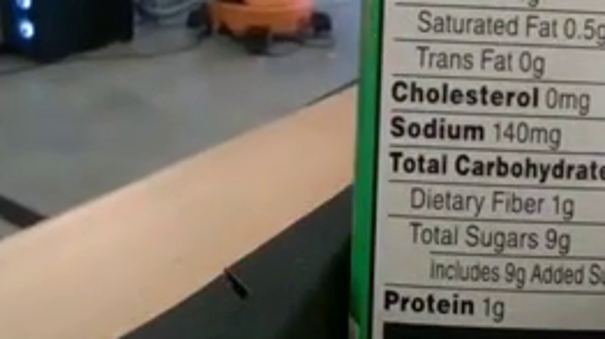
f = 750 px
Prompt: Camera-wise, pixel column 557, row 72 or pixel column 243, row 95, which is closer?
Response: pixel column 557, row 72

Prompt: In the actual world, pixel column 243, row 95 is how far from pixel column 296, row 33 (centimeters)? Digits only.
Response: 56

Prompt: How far away from the viewer does pixel column 42, row 141 sit (centimeters)? Digits only.
Response: 252

